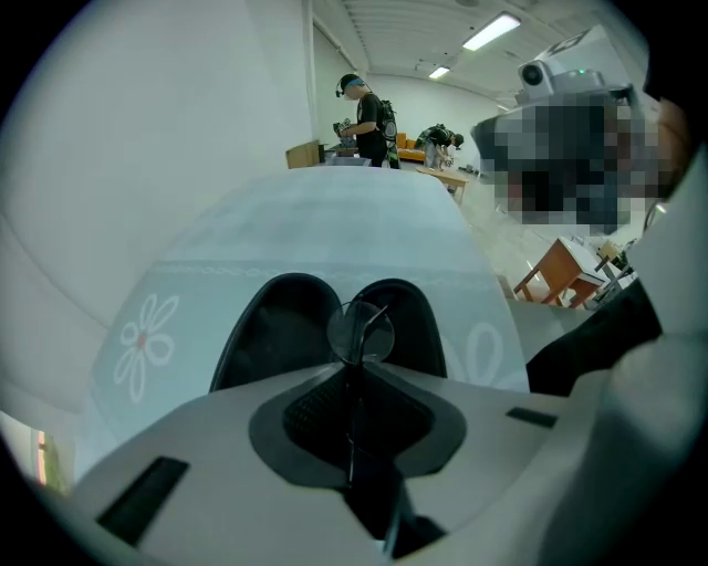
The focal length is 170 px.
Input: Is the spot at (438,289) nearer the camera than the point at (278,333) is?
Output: no
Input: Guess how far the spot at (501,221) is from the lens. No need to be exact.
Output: roughly 77in
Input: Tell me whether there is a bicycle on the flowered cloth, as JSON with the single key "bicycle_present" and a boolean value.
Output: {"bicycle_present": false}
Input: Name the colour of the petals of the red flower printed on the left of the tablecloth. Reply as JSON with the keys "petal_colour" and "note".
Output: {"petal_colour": "white", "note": "The flower isn't red overall; its petals are outlined in white and only its centre is reddish."}
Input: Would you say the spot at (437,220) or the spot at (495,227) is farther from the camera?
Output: the spot at (495,227)
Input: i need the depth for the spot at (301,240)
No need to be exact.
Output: roughly 9in
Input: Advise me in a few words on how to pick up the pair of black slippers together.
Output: Grip both by their adjoining inner edges.
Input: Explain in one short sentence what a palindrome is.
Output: A palindrome is a word or phrase that reads the same forwards and backwards.
